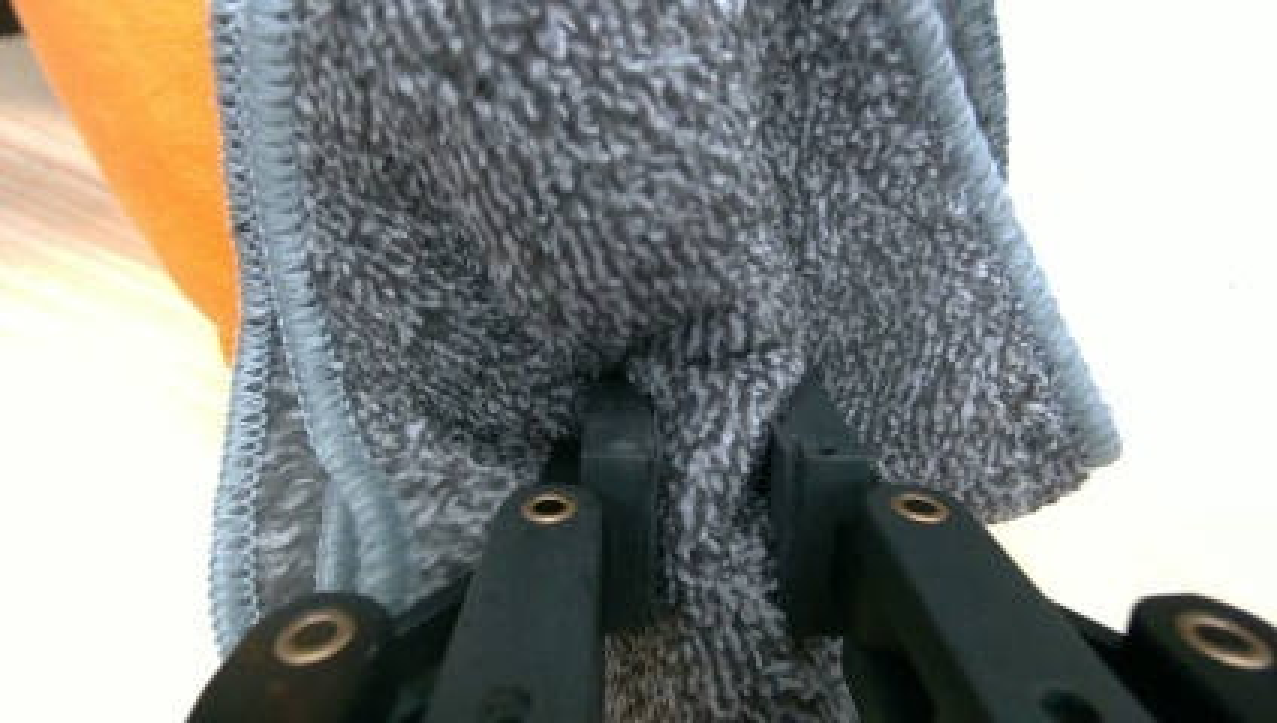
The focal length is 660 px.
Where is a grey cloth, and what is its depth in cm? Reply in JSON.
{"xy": [459, 224], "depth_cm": 8.4}
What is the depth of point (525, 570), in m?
0.06
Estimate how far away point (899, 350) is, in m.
0.10
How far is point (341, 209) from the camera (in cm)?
8.2
